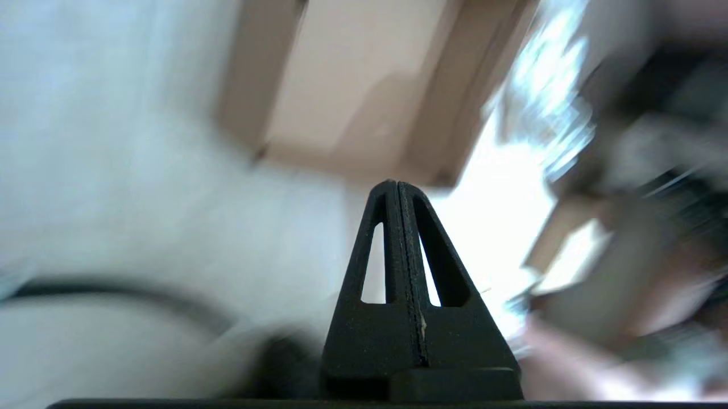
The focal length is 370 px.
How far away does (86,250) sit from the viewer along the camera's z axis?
398 mm

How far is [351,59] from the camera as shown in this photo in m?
0.494

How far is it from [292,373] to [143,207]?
33.0 centimetres

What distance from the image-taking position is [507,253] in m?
1.156

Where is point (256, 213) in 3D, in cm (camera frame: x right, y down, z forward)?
(-14.7, 0.2, 51.7)

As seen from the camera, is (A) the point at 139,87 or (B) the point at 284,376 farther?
(B) the point at 284,376

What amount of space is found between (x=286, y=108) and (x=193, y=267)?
242 mm

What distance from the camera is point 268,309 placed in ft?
2.013

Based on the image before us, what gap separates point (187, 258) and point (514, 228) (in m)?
0.930

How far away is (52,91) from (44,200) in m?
0.106

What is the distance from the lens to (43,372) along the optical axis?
1.405 ft

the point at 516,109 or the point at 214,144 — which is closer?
the point at 214,144

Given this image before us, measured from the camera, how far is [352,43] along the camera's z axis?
48.4cm

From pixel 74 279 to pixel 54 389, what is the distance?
0.154 metres

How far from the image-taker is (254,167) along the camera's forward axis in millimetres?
482

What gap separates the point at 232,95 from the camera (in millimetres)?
390

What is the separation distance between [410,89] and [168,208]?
1.241ft

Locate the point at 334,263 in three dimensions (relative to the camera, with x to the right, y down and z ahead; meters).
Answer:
(-0.051, 0.092, 0.668)

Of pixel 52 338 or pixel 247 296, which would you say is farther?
pixel 247 296

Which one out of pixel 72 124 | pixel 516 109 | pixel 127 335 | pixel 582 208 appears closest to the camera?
pixel 72 124

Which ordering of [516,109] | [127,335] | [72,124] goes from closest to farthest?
[72,124] < [127,335] < [516,109]

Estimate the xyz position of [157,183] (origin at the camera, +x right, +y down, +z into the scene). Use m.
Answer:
(-0.229, -0.032, 0.414)

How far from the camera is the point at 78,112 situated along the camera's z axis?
341 millimetres
